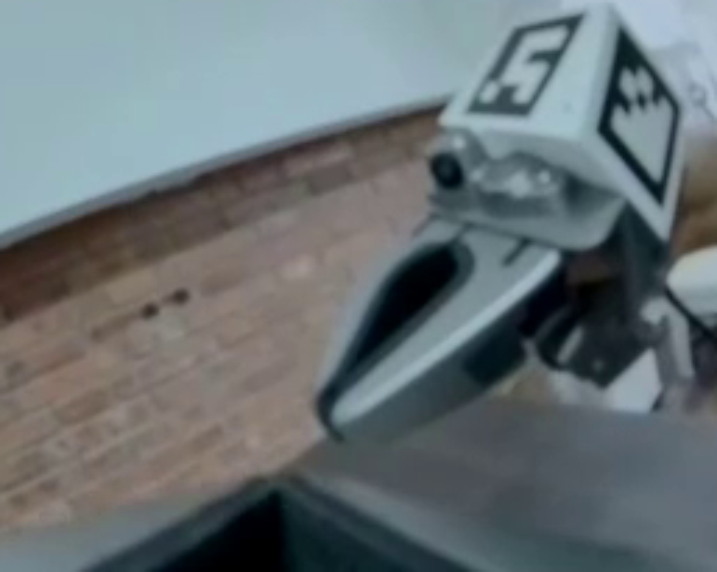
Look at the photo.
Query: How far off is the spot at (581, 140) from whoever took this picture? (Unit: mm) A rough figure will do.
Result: Approx. 124 mm.
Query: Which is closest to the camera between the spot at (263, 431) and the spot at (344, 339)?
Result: The spot at (344, 339).
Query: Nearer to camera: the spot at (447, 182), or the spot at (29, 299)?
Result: The spot at (447, 182).
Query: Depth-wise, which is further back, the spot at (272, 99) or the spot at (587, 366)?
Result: The spot at (272, 99).
